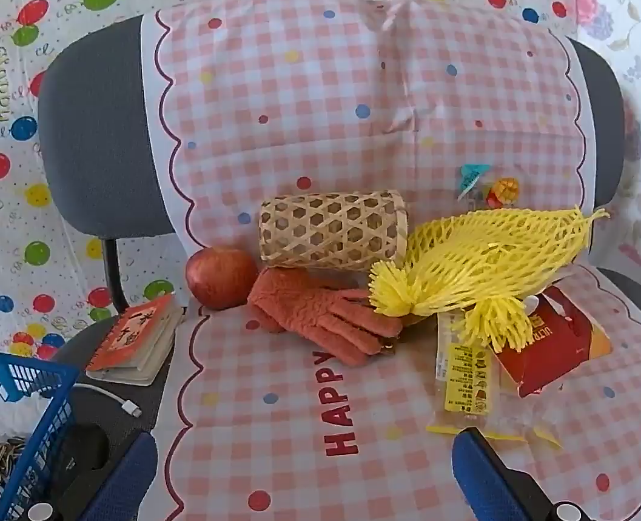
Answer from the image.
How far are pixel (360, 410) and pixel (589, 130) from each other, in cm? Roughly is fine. ~50 cm
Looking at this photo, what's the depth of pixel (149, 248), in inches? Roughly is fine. 22 in from the camera.
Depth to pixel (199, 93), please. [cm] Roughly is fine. Close to 36 cm.
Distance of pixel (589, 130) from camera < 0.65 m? Yes.
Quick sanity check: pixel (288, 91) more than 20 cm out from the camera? Yes.
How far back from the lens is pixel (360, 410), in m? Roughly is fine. Looks like 0.26 m.
